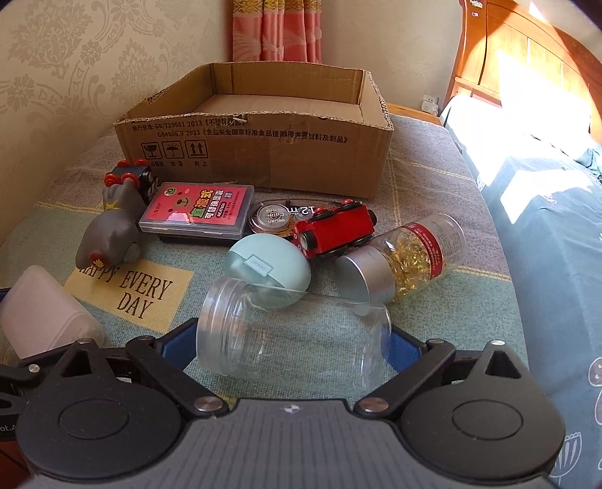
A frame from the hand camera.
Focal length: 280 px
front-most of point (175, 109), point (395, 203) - Point (395, 203).
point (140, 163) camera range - 21.5cm.
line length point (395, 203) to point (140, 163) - 24.0cm.
